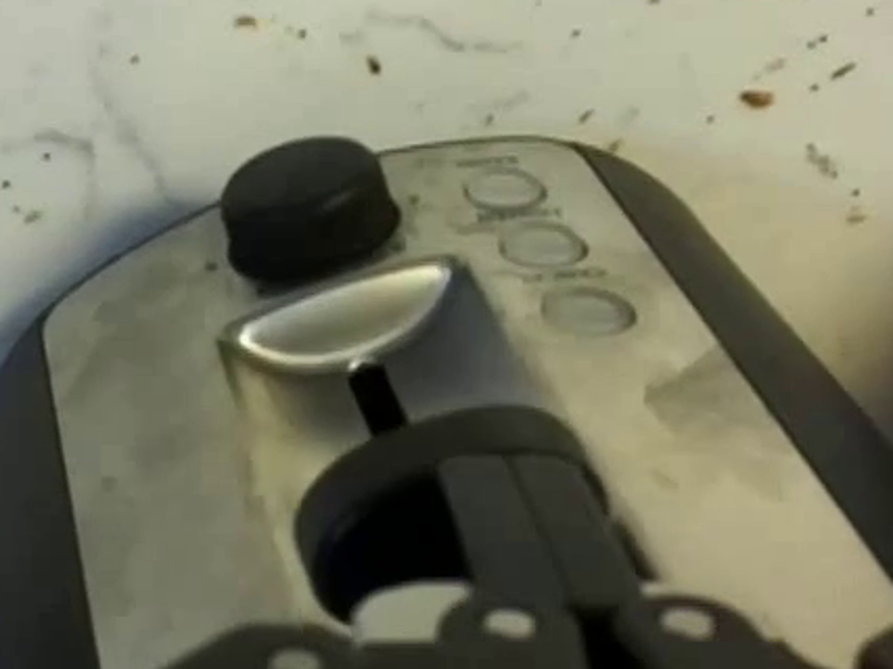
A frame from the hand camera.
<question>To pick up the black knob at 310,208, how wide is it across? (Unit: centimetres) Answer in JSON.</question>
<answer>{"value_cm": 2.8}</answer>
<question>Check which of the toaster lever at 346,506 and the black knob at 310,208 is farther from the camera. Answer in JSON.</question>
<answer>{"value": "black knob"}</answer>
